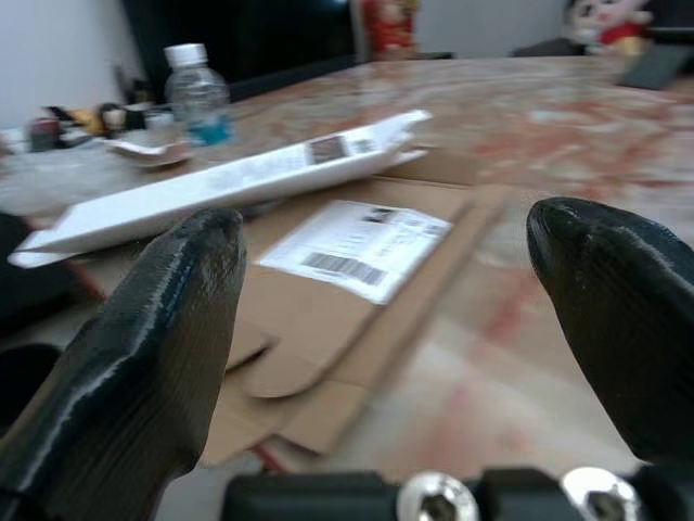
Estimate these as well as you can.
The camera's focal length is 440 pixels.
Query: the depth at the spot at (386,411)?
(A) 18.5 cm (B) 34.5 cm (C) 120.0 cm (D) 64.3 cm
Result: A
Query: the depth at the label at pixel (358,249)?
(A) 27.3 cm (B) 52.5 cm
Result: A
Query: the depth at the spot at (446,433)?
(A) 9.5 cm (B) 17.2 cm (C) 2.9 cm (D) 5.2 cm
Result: B
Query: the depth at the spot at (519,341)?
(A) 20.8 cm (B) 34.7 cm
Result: A
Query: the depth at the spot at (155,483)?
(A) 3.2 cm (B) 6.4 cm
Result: B
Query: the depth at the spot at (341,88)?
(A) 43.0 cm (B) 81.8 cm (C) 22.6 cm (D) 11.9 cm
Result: B
